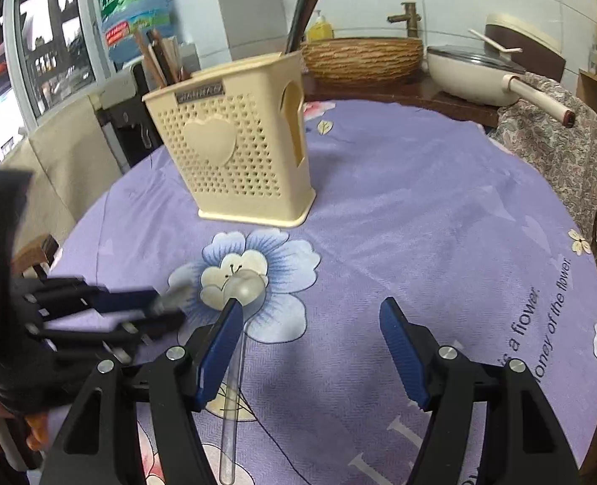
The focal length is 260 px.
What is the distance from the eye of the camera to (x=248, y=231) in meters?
0.258

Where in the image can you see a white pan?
(478, 72)

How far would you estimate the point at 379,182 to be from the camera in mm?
272

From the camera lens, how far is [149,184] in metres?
0.383

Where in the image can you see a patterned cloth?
(558,131)

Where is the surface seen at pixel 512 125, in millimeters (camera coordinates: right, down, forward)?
(517, -281, 417)

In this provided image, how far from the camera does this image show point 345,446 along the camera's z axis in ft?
0.363

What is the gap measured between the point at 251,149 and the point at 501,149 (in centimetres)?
33.6

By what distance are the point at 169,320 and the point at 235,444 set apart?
0.093 meters

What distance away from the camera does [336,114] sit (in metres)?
0.449

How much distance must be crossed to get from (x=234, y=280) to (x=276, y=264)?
3.9cm

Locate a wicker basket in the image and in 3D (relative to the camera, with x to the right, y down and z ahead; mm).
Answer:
(361,55), at (155, -473, 514)

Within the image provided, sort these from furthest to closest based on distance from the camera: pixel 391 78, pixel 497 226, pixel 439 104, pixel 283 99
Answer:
pixel 391 78
pixel 439 104
pixel 497 226
pixel 283 99

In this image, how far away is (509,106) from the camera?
406 mm

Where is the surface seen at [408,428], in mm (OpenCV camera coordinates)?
(60, 105, 107)

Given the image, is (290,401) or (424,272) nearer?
(290,401)

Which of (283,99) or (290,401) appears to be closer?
(290,401)

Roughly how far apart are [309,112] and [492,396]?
0.533 m

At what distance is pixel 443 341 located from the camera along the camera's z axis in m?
0.142

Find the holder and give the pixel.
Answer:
(235, 151)

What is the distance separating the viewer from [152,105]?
188 millimetres
